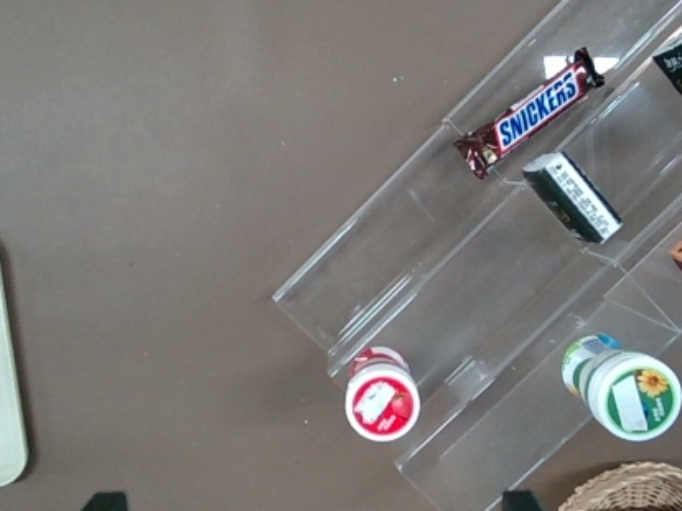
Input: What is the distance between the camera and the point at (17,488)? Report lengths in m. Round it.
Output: 0.66 metres
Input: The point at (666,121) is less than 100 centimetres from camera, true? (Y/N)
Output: Y
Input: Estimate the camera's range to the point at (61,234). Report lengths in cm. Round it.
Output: 64 centimetres
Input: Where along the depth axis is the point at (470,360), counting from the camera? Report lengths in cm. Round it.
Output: 62 centimetres
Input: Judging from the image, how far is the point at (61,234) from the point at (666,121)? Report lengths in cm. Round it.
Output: 57 centimetres
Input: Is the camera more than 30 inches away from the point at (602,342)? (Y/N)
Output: N
